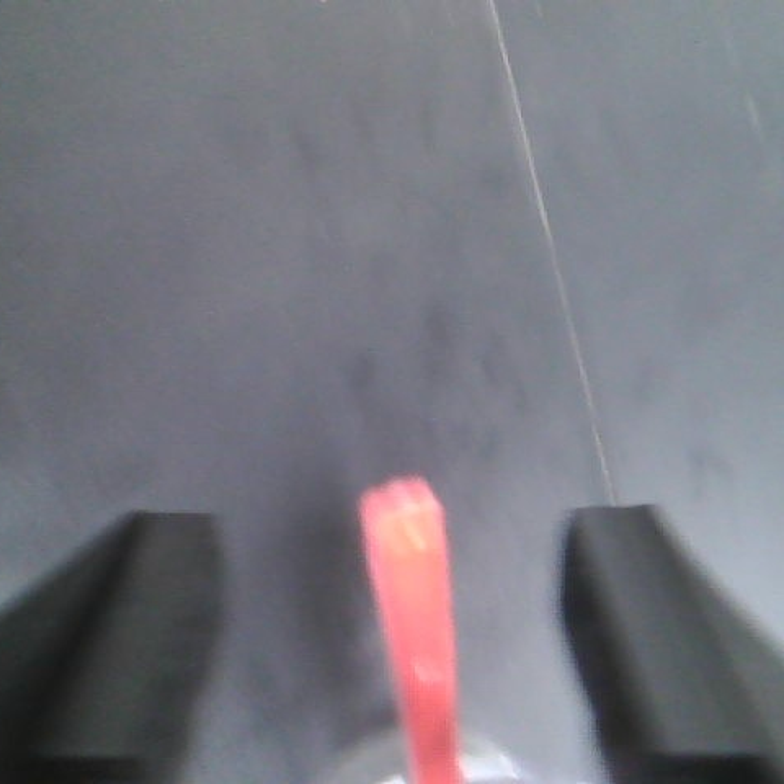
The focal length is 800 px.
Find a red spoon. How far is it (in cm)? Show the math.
Position in the image: (417, 567)
Edge pixels: (386, 637), (452, 627)
Size in the image = sqrt((452 - 386)^2 + (637 - 627)^2) = 67 px
Physical size ≈ 1.1 cm
Distance from the camera = focal length * physical size / size in the image = 800 * 1.1 / 67 = 13.1 cm
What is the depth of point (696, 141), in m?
0.24
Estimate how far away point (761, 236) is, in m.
0.23
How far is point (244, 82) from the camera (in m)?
0.24
